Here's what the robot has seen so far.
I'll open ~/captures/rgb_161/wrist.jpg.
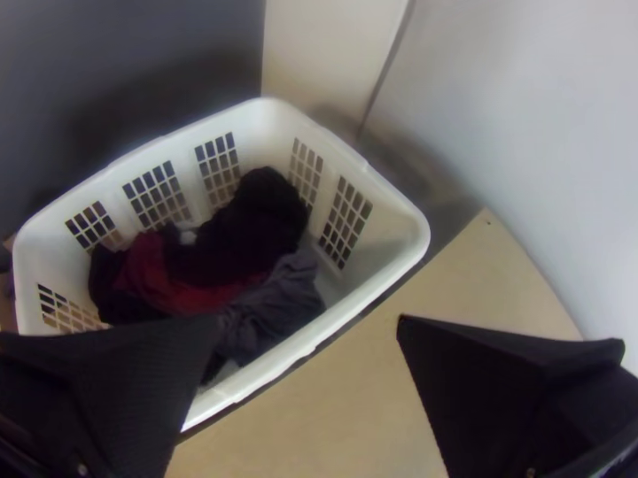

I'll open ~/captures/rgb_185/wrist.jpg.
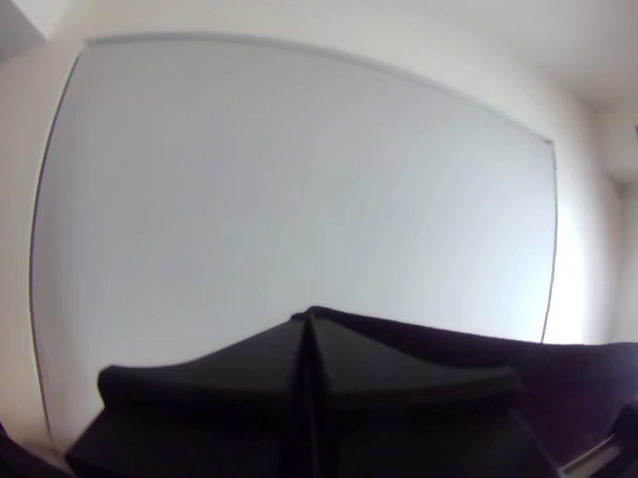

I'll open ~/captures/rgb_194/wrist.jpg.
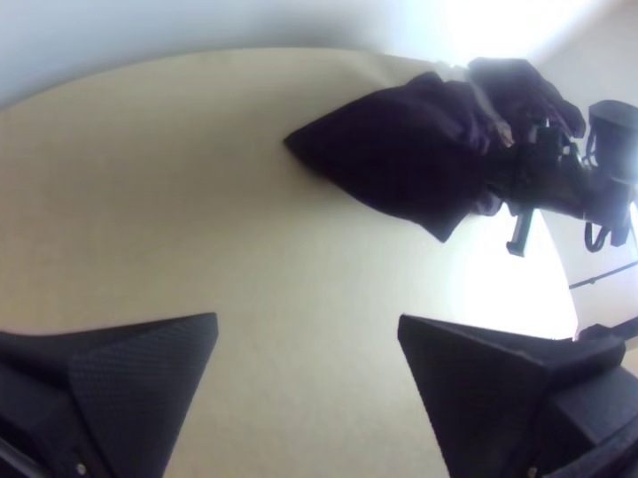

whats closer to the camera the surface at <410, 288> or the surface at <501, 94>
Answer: the surface at <410, 288>
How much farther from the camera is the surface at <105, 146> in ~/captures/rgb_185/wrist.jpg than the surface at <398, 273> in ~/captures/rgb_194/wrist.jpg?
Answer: 12.3 inches
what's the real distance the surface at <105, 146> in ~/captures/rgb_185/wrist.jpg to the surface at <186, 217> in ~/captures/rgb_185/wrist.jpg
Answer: approx. 12.5 inches
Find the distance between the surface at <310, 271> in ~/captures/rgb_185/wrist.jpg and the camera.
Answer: approx. 29.7 inches
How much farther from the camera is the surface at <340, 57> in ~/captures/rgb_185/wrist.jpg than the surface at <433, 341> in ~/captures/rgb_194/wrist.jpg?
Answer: 27.1 inches
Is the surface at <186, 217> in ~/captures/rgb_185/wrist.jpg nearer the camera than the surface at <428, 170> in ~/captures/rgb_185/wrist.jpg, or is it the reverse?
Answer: the surface at <186, 217> in ~/captures/rgb_185/wrist.jpg
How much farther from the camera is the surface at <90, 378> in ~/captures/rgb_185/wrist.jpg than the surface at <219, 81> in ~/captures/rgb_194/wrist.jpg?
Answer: 12.6 inches
